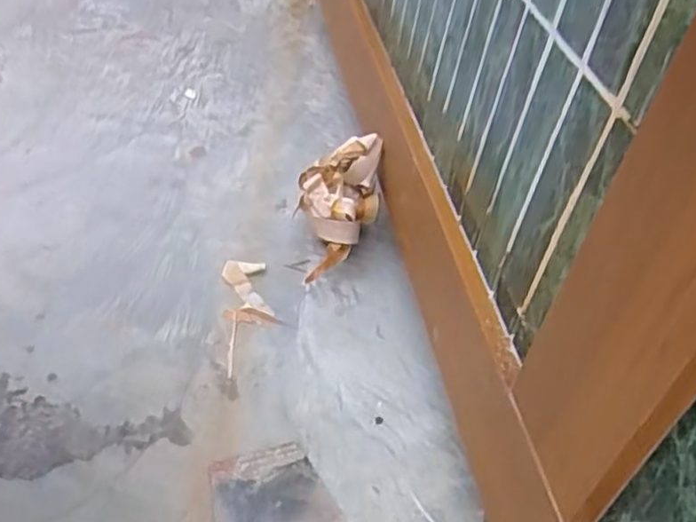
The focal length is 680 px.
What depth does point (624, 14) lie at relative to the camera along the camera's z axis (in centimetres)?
38.3

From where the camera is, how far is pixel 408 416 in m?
0.651

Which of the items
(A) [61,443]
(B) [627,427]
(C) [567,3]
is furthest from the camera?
(A) [61,443]

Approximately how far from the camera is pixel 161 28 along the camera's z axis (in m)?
1.167

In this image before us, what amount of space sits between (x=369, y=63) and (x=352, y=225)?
0.783ft

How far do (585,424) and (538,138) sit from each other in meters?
0.197

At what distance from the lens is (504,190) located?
0.535 m

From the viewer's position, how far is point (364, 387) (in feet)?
2.195

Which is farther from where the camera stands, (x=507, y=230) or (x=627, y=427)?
(x=507, y=230)

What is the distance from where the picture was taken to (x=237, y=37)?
1.161m

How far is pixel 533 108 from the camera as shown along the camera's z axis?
0.487 metres

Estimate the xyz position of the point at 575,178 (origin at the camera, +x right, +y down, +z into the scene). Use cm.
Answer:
(13.9, -5.0, 42.7)

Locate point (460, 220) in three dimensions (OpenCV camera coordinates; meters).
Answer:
(0.100, -0.036, 0.618)

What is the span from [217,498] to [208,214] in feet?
1.223

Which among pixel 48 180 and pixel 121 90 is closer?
pixel 48 180

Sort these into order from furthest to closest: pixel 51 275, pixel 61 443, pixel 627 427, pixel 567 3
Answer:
pixel 51 275 → pixel 61 443 → pixel 567 3 → pixel 627 427

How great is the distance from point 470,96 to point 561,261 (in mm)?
206

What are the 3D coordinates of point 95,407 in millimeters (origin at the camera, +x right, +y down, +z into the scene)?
(-229, 133, 605)

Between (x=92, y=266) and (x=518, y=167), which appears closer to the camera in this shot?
(x=518, y=167)

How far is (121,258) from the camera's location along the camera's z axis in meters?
0.750

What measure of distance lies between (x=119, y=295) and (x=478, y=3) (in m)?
0.446

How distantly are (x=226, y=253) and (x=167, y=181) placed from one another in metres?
0.148

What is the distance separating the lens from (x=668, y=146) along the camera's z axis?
34.0 cm
